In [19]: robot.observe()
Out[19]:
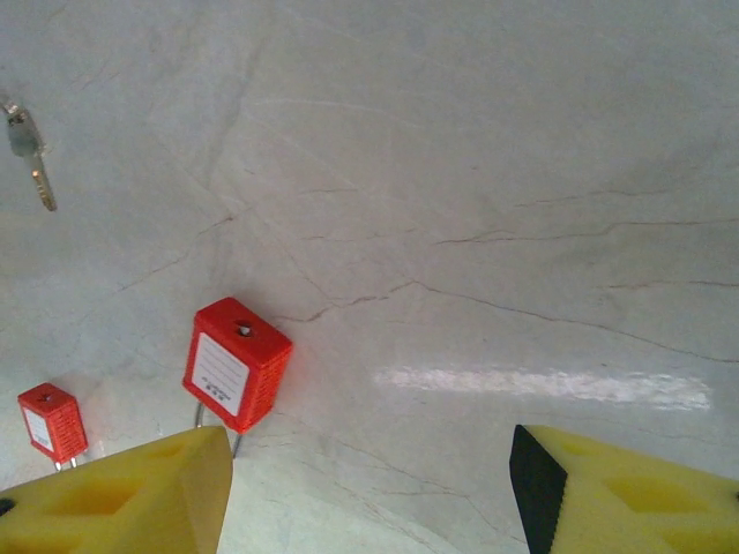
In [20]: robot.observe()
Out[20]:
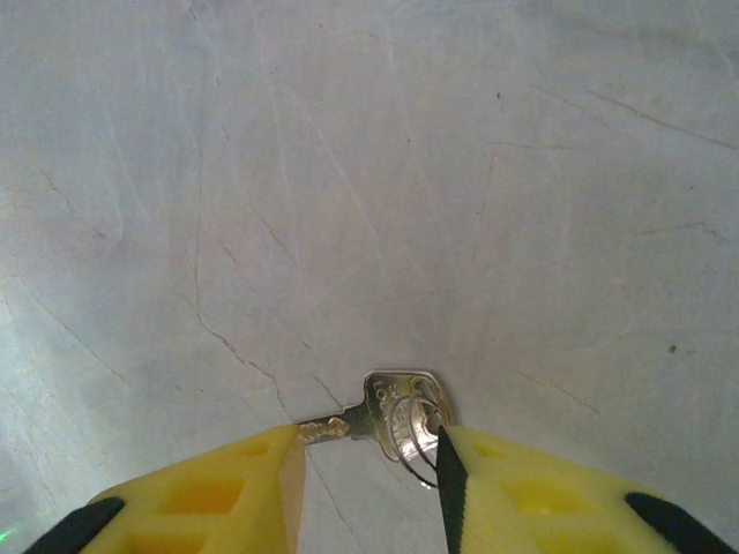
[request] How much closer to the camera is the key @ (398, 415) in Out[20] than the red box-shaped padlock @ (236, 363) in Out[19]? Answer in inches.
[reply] 2.4 inches
